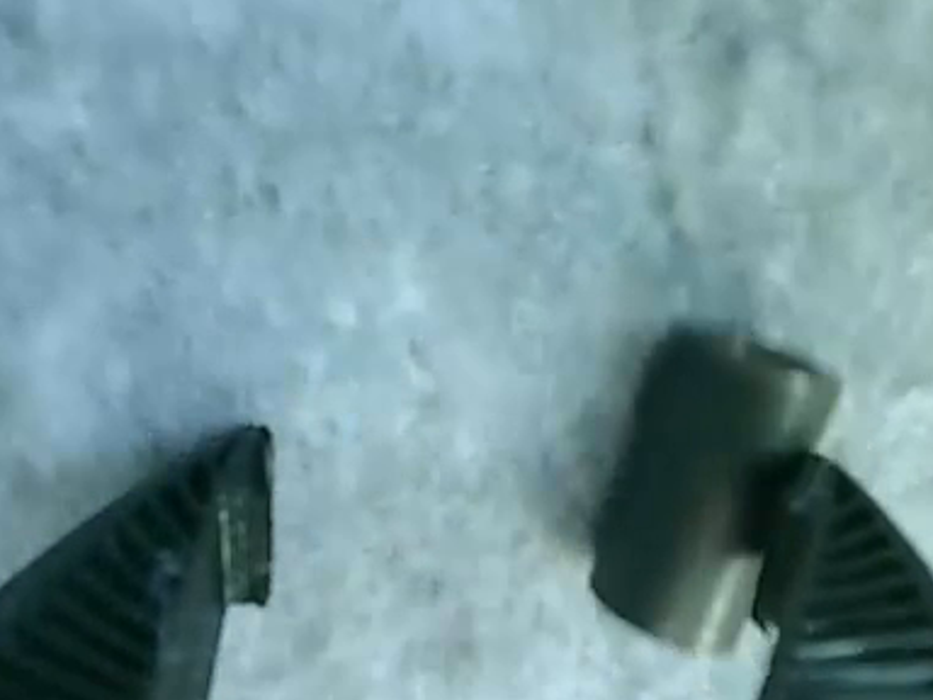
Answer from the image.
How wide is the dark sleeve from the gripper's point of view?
about 18mm
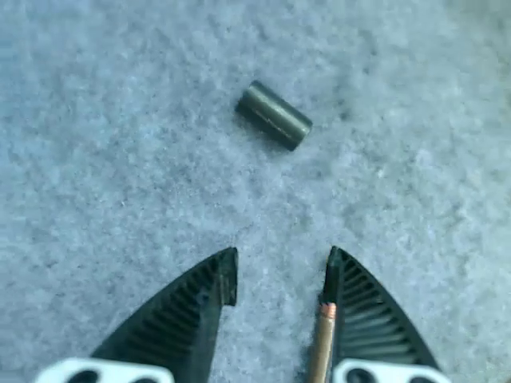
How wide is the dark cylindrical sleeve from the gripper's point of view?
about 17mm
